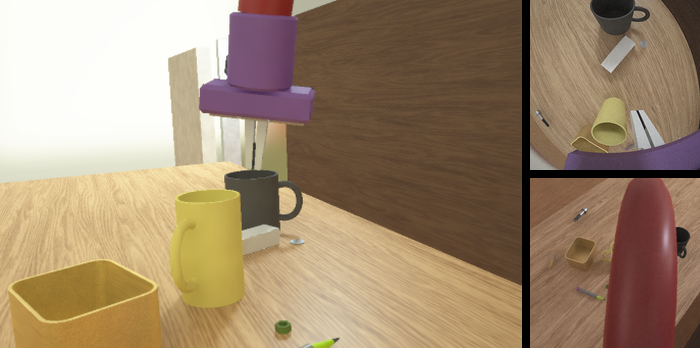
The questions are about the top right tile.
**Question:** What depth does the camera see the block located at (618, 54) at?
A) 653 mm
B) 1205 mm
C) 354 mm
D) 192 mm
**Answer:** D)

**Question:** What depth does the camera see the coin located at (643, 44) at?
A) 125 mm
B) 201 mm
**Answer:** B)

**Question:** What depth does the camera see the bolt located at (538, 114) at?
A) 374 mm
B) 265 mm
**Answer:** B)

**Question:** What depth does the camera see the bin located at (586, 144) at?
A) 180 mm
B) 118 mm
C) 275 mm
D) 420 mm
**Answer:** C)

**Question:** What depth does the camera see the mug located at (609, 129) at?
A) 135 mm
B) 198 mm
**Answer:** B)

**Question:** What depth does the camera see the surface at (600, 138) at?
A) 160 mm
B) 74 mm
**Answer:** A)

